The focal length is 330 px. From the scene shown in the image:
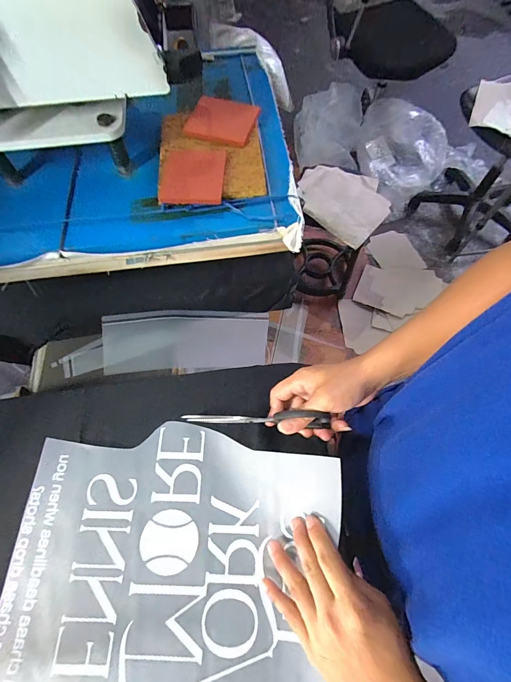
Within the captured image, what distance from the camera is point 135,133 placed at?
0.468m

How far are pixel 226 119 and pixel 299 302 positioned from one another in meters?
1.129

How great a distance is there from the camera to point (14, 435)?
0.425 m

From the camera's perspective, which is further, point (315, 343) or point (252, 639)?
point (315, 343)

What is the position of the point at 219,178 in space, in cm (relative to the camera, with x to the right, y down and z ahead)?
(-4.6, -20.9, 42.5)

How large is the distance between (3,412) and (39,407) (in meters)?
0.044

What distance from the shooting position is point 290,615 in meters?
0.314

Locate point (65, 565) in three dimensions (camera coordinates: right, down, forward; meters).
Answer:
(-0.214, 0.253, 0.371)

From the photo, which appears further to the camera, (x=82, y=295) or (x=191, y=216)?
(x=82, y=295)

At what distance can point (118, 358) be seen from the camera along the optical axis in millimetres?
564

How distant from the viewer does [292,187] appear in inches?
17.30

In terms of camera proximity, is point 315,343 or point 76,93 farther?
point 315,343

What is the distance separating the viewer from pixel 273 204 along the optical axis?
42.1cm

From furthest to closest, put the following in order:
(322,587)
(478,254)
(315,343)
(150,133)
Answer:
(478,254) > (315,343) > (150,133) > (322,587)

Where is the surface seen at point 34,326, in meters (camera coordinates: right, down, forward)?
(-0.374, -0.024, 0.557)

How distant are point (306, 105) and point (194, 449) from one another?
2094 mm

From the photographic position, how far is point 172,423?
17.11 inches

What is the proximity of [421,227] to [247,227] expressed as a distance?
179.1 cm

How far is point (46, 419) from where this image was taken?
43.9 cm

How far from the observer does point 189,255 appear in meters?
0.438

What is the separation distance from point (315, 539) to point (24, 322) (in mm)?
548

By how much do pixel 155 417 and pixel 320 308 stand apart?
1.220 m

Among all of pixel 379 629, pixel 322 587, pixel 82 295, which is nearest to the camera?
pixel 379 629
